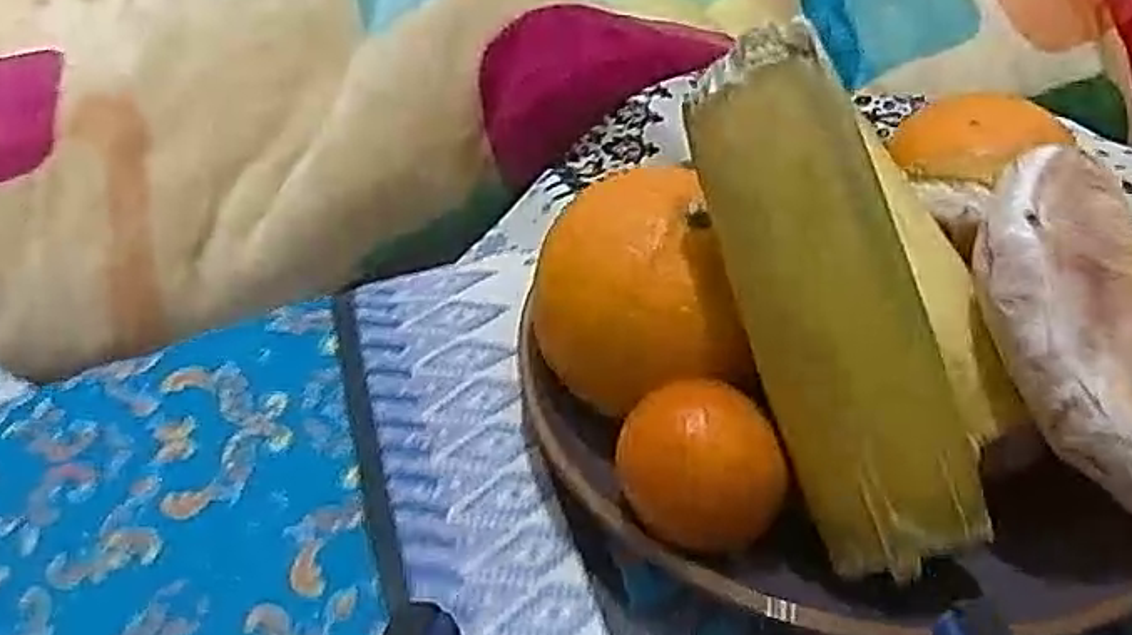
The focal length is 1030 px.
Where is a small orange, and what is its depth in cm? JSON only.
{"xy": [701, 467], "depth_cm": 20.4}
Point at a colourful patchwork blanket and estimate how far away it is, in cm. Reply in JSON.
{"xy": [89, 89], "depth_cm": 43.4}
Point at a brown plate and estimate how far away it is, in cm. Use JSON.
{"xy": [1064, 565], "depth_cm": 22.4}
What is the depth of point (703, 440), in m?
0.205
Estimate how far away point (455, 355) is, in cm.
28.5
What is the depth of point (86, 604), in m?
0.215
